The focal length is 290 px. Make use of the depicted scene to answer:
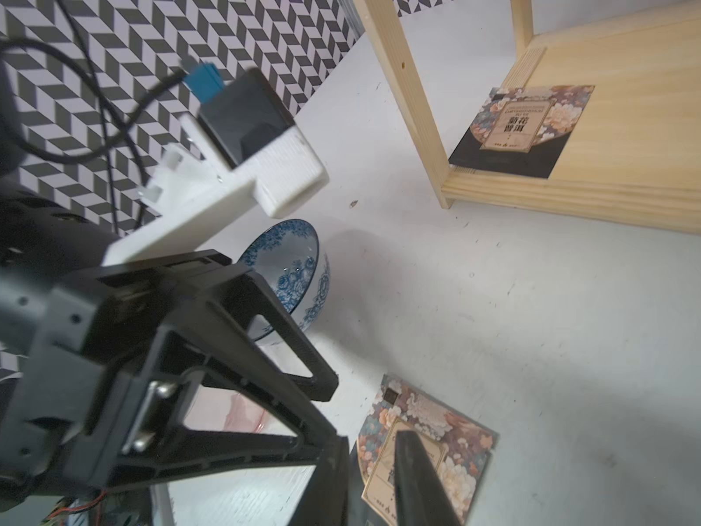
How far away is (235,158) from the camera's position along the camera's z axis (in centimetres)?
11.4

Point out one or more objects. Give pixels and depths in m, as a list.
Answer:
- blue patterned bowl (298, 273): 0.282 m

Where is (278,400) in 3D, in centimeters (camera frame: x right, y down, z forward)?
(-2.7, 5.0, 11.2)

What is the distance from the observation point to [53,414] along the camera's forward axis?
0.086 meters

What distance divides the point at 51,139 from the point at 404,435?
623 mm

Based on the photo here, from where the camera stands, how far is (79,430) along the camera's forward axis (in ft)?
0.298

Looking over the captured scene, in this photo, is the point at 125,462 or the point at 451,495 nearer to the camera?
the point at 125,462

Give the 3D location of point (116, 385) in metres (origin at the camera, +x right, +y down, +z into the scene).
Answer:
(-0.074, 0.036, 0.092)

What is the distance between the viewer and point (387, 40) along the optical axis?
0.175 meters

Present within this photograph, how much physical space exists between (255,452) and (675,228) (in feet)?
0.768

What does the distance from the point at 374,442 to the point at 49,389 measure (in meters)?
0.164

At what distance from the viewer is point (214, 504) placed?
0.228m

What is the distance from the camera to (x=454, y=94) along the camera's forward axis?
340mm

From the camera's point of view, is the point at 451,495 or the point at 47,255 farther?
the point at 451,495

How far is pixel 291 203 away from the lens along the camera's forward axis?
4.60 inches

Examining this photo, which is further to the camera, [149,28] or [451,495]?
[149,28]

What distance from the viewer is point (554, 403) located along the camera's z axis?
0.152 m

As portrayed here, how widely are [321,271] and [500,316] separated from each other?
13.2 cm
